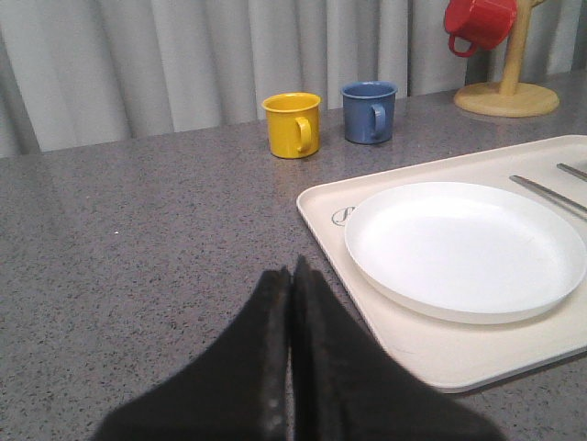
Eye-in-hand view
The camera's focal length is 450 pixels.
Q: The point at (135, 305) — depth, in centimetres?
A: 36.3
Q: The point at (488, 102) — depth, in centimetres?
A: 71.4
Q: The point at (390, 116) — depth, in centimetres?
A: 61.1
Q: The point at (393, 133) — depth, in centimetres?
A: 65.7
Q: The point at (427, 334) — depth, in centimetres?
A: 31.3
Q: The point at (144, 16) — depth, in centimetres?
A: 64.7
